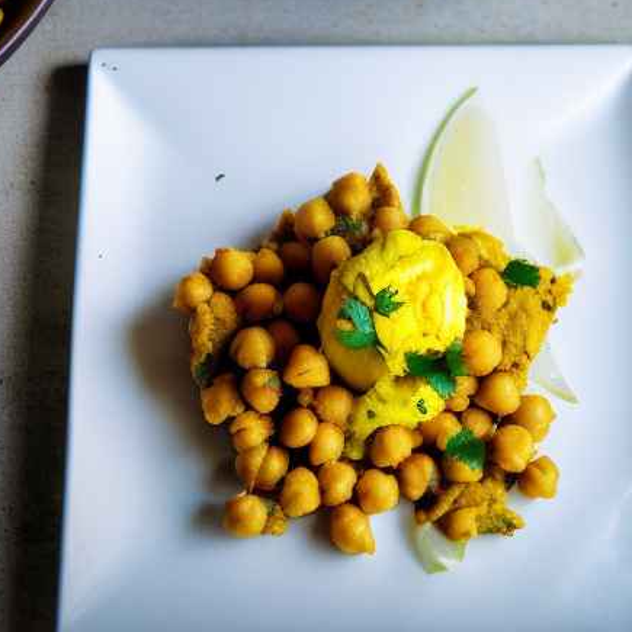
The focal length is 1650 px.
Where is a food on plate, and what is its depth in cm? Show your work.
Position in the image: (375, 371)
Edge pixels: (212, 254), (552, 496)
Size in pixels = √((552 − 212)² + (496 − 254)²) = 417 px
Real size ≈ 10.4 cm
Distance from the camera = focal length × real size / size in pixels = 1650 × 10.4 / 417 = 41.2 cm
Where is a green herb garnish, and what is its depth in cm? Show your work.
Position in the image: (359, 324)
Edge pixels: (352, 297), (361, 347)
Size in pixels = √((361 − 352)² + (347 − 297)²) = 51 px
Real size ≈ 1.2 cm
Distance from the camera = focal length × real size / size in pixels = 1650 × 1.2 / 51 = 38.8 cm
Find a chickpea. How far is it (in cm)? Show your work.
Position in the image: (352, 531)
Edge pixels: (337, 506), (368, 554)
Size in pixels = √((368 − 337)² + (554 − 506)²) = 57 px
Real size ≈ 1.4 cm
Distance from the camera = focal length × real size / size in pixels = 1650 × 1.4 / 57 = 40.5 cm
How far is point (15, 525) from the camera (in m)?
0.436
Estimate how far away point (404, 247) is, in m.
0.396
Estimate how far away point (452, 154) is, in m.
0.455
